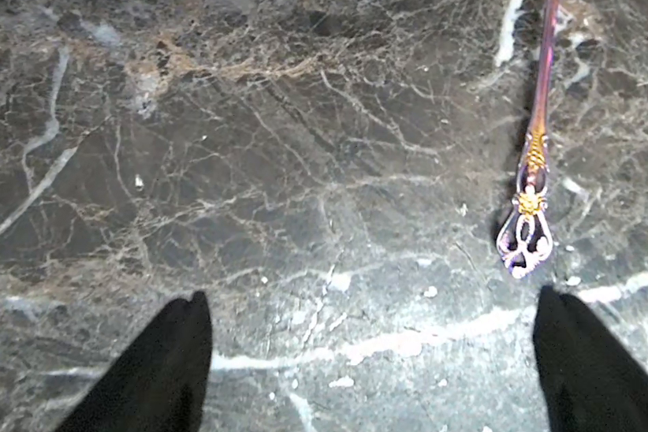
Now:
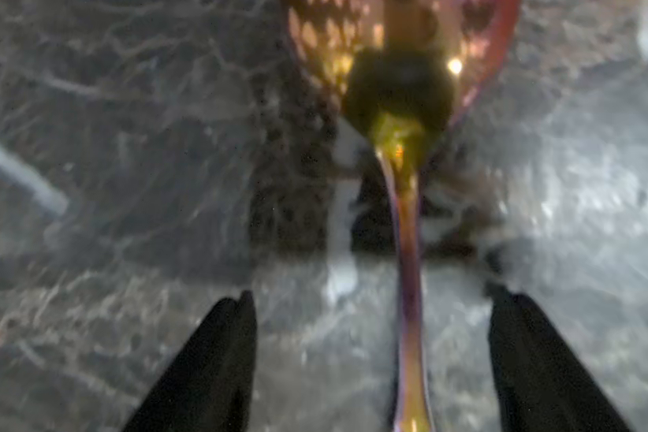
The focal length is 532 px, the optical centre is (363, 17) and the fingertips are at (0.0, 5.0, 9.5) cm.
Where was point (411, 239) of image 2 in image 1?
[551, 17]
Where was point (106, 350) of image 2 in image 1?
[369, 81]
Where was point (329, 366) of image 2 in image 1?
[489, 106]
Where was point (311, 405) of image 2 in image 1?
[475, 131]
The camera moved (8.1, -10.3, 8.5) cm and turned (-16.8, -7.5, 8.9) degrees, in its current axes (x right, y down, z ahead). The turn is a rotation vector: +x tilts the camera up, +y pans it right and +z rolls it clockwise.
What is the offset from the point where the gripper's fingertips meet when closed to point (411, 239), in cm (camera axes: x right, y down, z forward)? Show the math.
Same point in image 1: (551, 17)
Lens distortion: small
With the camera's turn undone = (551, 17) rotated by (16.8, 7.5, -8.9) degrees = (631, -187)
Shift in y = -187 - 239 = -426 px
Pixels from centre = -187 - 17 = -204 px
Depth = (focal length × move down - pixels from centre × move ahead) / shift = (532 × (-10.3) - (-204) × 8.5) / (-426) = (-5479.6 - (-1734)) / (-426) = -3745.6 / (-426) = 8.8 cm
Right of the camera ≈ 0.8 cm
Down from the camera ≈ 3.4 cm
From the fingertips = (right, down, depth) - fingertips = (0.8, 3.4, 8.8) - (0.0, 5.0, 9.5) = (0.8, -1.6, -0.7) cm
Between the fingers? maybe
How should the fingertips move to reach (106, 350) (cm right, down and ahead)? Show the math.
Same point in image 1: (369, 81)
Lens distortion: small
With the camera's turn undone = (369, 81) rotated by (16.8, 7.5, -8.9) degrees = (437, -83)
Shift in y = -83 - 350 = -433 px
Pixels from centre = -83 - 17 = -100 px
Depth = (focal length × move down - pixels from centre × move ahead) / shift = (532 × (-10.3) - (-100) × 8.5) / (-433) = (-5479.6 - (-850)) / (-433) = -4629.6 / (-433) = 10.7 cm
Right of the camera ≈ -5.2 cm
Down from the camera ≈ 6.3 cm
From the fingertips = (right, down, depth) - fingertips = (-5.2, 6.3, 10.7) - (0.0, 5.0, 9.5) = (-5.2, 1.3, 1.2) cm
Between the fingers? no
